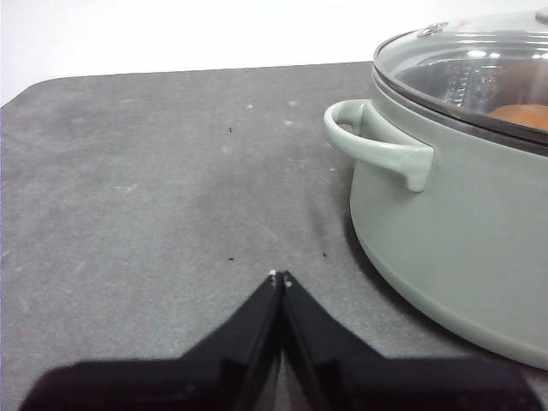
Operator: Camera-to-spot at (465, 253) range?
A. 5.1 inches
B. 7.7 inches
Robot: B.
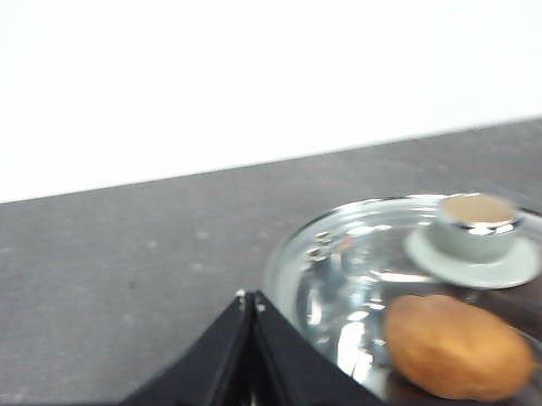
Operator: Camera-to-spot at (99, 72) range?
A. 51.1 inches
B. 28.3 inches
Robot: B.
